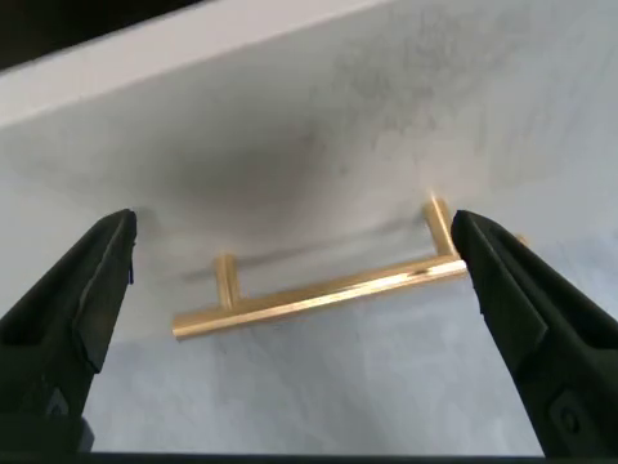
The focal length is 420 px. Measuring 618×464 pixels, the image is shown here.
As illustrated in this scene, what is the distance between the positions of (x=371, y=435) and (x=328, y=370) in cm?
9.4

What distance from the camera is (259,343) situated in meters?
0.61

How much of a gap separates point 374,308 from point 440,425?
0.16m

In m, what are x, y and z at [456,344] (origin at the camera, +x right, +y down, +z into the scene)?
(0.189, 0.146, 0.567)

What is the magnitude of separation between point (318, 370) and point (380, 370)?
0.272 ft

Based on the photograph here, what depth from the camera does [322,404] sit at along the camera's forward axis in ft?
1.88

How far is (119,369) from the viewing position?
0.64 metres

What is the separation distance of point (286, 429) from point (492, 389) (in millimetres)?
267

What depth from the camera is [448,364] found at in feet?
1.84

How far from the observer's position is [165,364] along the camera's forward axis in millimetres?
633

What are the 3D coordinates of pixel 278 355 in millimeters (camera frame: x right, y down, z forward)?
(-45, 176, 605)

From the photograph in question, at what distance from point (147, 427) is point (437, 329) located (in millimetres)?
441

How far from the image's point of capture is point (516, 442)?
0.52 meters

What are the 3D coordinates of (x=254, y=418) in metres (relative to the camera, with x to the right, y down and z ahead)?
(-0.077, 0.260, 0.583)

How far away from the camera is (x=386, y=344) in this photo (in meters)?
0.58

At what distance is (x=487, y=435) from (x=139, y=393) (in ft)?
1.59

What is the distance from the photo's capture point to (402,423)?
1.795 feet

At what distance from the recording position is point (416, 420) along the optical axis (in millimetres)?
546
